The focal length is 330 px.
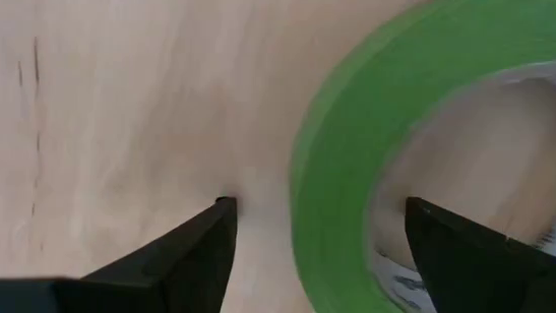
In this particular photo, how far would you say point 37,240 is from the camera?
0.12m

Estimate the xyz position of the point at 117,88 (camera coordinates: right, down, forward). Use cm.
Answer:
(-4.7, -2.0, 9.9)

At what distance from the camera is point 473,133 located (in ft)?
0.34

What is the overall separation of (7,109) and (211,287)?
0.08m

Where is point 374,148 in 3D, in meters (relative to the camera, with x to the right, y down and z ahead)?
(0.024, -0.002, 0.080)

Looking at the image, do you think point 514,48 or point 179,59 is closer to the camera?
point 514,48

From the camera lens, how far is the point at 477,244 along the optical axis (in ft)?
0.22

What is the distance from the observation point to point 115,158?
0.11m

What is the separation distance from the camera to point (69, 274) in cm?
12.2

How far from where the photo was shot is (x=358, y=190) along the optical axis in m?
0.08

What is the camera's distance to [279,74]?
98 millimetres

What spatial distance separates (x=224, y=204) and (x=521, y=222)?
106mm

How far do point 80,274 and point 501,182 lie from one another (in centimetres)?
15.3

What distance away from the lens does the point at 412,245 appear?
0.10 m

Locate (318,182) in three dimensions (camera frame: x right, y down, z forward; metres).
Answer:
(0.010, 0.006, 0.082)

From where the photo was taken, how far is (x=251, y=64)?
0.317 ft

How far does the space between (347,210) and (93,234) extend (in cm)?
8.9

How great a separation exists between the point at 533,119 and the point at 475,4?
5.5 cm

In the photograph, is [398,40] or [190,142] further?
[190,142]

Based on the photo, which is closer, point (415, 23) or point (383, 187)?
point (415, 23)

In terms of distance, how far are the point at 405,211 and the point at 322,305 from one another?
0.142 feet
